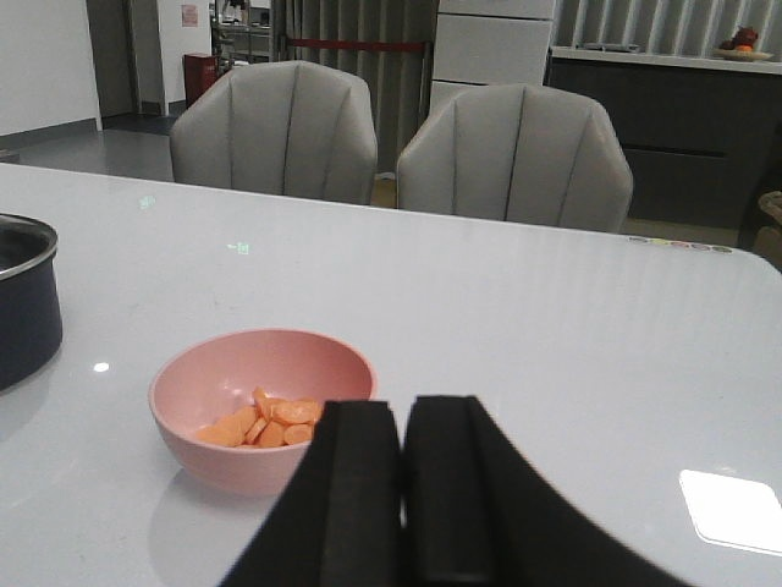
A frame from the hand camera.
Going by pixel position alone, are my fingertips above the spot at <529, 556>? yes
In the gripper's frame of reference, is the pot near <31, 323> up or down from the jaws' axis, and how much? 0.116m down
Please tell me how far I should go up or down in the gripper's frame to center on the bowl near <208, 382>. 0.141m down
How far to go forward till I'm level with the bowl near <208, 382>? 0.265m
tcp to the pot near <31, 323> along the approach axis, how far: 0.307m
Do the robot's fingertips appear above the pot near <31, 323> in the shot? no
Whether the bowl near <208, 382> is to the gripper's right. no
